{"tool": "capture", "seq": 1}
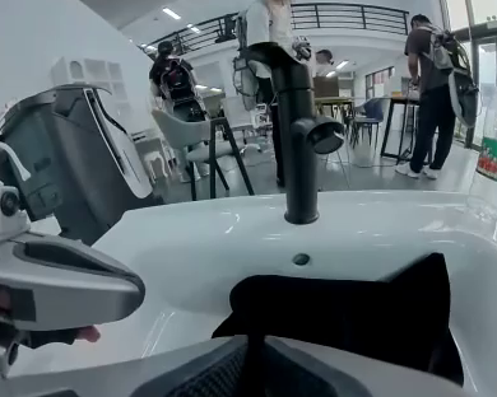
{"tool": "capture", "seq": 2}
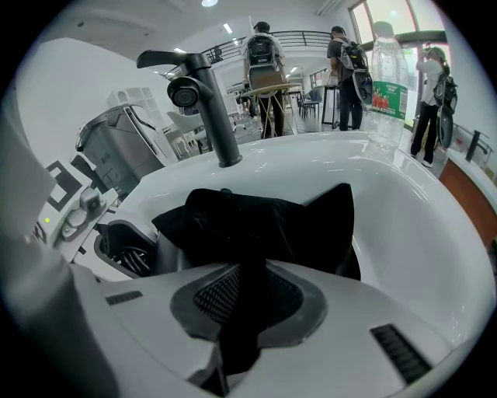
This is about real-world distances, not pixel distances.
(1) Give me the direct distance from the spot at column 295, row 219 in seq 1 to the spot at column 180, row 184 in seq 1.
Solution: approx 2.22 metres
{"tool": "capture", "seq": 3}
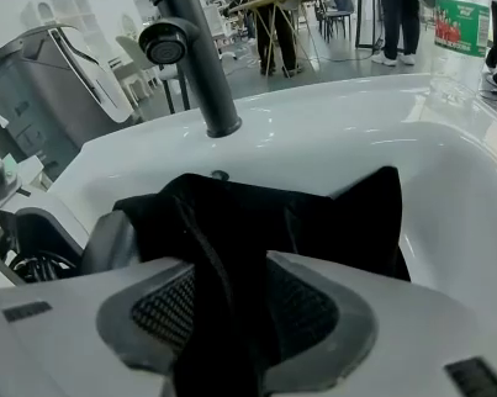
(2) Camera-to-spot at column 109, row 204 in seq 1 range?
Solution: I'd estimate 0.91 metres.
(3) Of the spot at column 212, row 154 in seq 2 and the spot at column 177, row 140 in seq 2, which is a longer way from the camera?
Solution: The spot at column 177, row 140 in seq 2 is the farther one.
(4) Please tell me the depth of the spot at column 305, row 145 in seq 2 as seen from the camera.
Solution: About 0.18 metres.
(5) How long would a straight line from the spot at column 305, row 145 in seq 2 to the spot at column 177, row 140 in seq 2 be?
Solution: About 2.77 metres, straight-line.
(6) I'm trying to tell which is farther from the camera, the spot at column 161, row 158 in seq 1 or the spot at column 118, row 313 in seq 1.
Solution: The spot at column 161, row 158 in seq 1, by depth.
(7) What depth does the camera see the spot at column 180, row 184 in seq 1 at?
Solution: I'd estimate 2.27 metres.
